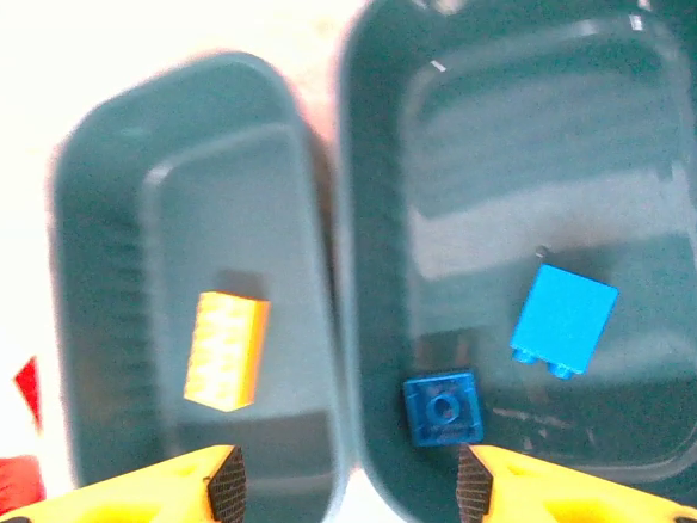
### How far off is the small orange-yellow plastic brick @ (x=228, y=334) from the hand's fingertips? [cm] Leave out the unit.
19.0

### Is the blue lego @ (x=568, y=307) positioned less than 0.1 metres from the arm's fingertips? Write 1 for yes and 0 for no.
0

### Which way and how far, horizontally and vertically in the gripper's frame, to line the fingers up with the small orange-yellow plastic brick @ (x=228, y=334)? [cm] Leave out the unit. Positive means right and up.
-7.0, -6.7

